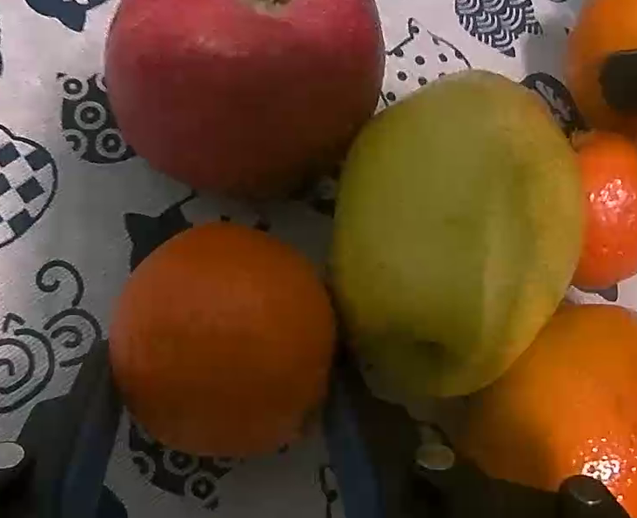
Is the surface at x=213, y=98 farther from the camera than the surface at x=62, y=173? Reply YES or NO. NO
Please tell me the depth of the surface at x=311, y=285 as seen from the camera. It's 105 millimetres away.
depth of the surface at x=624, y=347 Approximately 106 millimetres.
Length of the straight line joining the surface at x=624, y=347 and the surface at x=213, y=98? About 104 millimetres, straight-line.
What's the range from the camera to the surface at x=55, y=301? Roughly 126 millimetres from the viewpoint.
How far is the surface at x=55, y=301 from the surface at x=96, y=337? 14 millimetres
